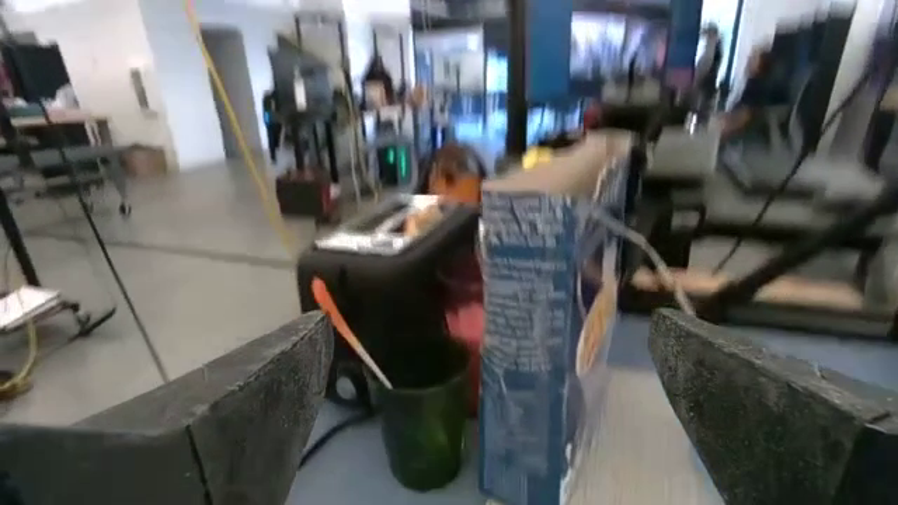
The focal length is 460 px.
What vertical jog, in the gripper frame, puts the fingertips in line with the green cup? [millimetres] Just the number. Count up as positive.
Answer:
-178
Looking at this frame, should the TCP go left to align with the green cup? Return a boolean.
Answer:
True
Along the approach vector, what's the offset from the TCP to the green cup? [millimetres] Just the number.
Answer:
184
